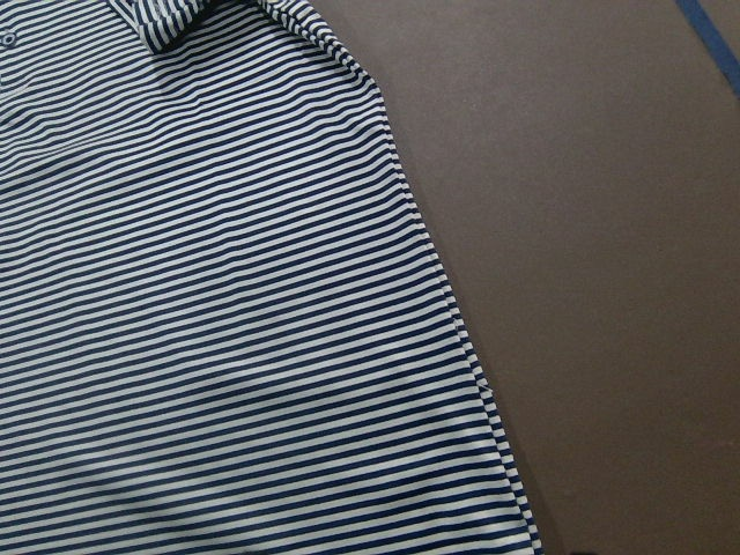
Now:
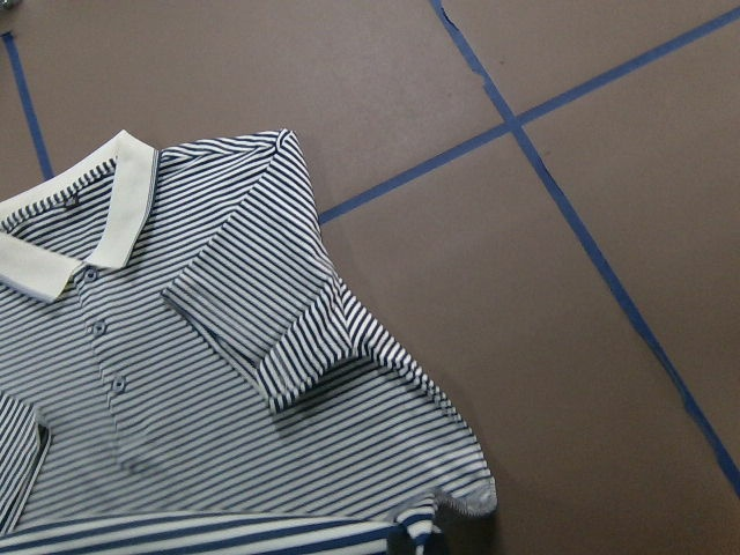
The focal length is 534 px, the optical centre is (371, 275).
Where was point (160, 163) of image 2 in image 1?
out of view
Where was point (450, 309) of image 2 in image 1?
[472, 80]
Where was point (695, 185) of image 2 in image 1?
out of view
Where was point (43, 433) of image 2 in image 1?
out of view
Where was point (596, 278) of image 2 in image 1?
[687, 35]
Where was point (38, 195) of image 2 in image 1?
out of view
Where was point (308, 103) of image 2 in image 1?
out of view
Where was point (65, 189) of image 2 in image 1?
out of view
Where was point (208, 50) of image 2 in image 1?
out of view
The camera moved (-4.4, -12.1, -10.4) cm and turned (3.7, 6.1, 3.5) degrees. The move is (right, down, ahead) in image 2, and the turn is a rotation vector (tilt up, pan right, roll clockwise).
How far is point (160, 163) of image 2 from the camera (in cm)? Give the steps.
Same point in image 1: out of view, so can't triangulate
Estimated depth ≈ 48.5 cm
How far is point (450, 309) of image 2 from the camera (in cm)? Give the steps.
Same point in image 1: (472, 80)
Lens distortion: small
Without the rotation = (472, 80) rotated by (-3.7, -6.1, -3.5) degrees = (402, 117)
Parallax in y = 117 - 309 = -192 px
Pixels from centre = 117 - 275 = -158 px
Depth = (focal length · move down - pixels from centre · move ahead) / parallax = (534 · (-12.1) - (-158) · (-10.4)) / (-192) = (-6461.4 - 1643.2) / (-192) = -8104.6 / (-192) = 42.2 cm
